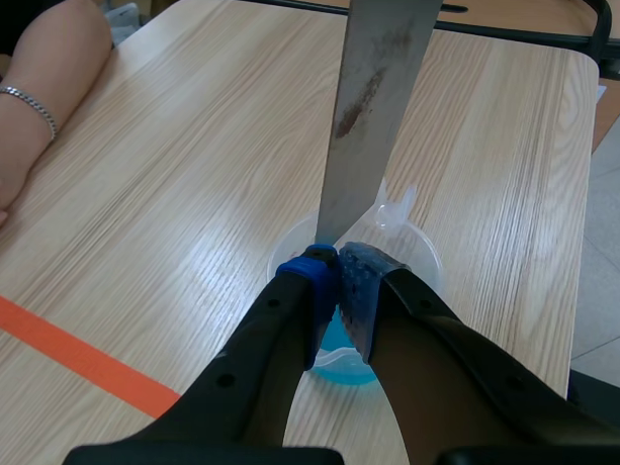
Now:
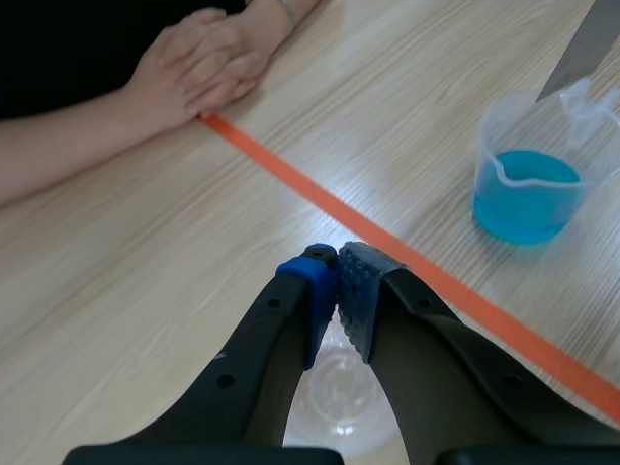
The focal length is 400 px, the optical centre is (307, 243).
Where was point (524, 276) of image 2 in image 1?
[376, 425]
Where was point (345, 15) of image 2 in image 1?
[123, 104]
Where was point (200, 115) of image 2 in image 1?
out of view
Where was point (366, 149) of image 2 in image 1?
[163, 282]
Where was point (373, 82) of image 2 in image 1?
[163, 186]
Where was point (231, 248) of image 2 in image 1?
out of view
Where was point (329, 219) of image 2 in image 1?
[121, 404]
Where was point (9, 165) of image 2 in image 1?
out of view
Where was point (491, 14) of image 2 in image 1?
[283, 85]
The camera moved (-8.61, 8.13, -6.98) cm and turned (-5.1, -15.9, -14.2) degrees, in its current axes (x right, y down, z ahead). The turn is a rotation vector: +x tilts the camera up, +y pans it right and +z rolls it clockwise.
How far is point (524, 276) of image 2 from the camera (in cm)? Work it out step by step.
Match in image 1: (376, 425)
Lens distortion: small
Without the rotation = (376, 425) rotated by (5.1, 15.9, 14.2) degrees = (447, 421)
Parallax in y = 421 − 276 = 145 px
Pixels from centre = 421 − 243 = 178 px
Depth = (focal length × move down − pixels from centre × move ahead) ÷ parallax = (400 × 8.13 − 178 × (-6.98)) ÷ 145 = (3252 − (-1242.44)) ÷ 145 = 4494.44 ÷ 145 = 31.0 cm
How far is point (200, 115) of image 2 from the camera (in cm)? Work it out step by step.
Match in image 1: out of view, so can't triangulate
Depth ≈ 47.5 cm
